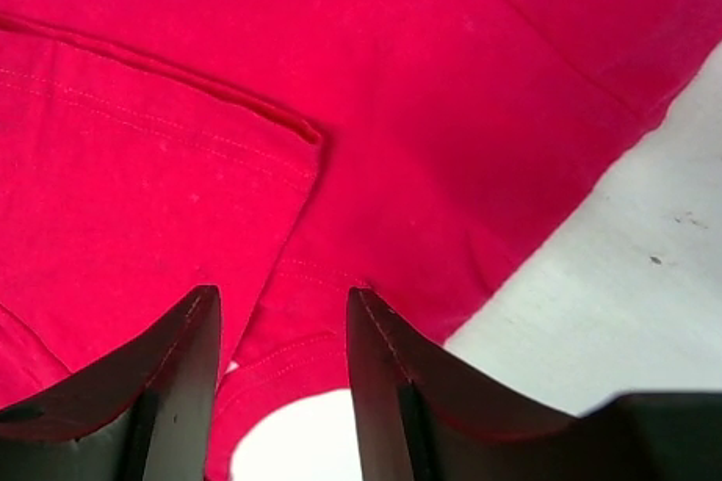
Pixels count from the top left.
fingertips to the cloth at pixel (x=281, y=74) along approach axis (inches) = 3.6
